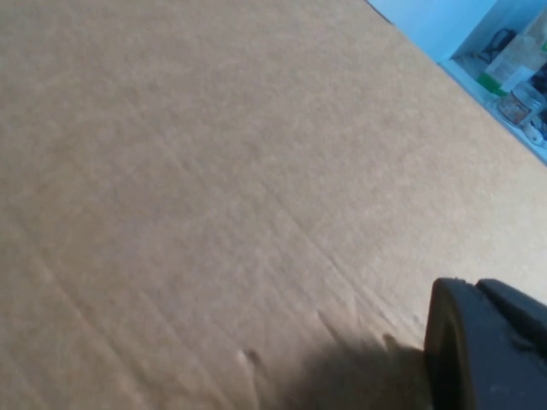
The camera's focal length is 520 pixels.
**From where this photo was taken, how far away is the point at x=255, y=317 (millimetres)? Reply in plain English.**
The point at x=255, y=317 appears at a camera distance of 142mm.

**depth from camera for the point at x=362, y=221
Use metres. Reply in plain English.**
The range from the camera to the point at x=362, y=221 is 0.185m.

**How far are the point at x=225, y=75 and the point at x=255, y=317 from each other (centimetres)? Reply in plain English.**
The real-world distance between the point at x=225, y=75 and the point at x=255, y=317 is approximately 10.1cm.

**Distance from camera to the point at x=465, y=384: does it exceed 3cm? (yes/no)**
yes

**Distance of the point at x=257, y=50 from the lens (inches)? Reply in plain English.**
Measured from the camera, the point at x=257, y=50 is 8.7in away.

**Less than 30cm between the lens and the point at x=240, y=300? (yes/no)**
yes

